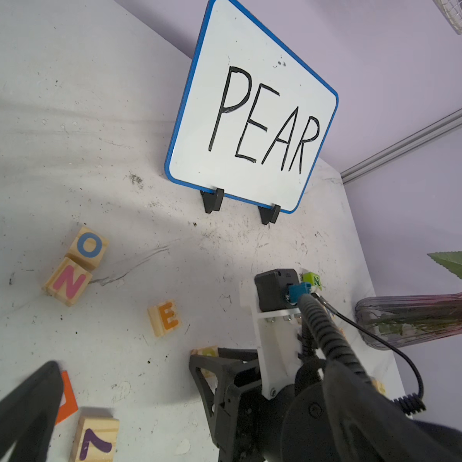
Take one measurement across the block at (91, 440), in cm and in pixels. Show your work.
True span ≈ 3.3 cm
Opposite edges: (74, 438), (116, 445)
Span in pixels = √((116 − 74)² + (445 − 438)²) = 43 px
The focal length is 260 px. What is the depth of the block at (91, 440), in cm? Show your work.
Depth = focal length × true span / span in pixels = 260 × 3.3 / 43 = 20.0 cm
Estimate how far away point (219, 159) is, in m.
0.37
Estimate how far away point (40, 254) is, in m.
0.24
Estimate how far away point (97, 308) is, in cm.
25.3
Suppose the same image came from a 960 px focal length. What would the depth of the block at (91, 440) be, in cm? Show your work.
Depth = focal length × true span / span in pixels = 960 × 3.3 / 43 = 73.7 cm
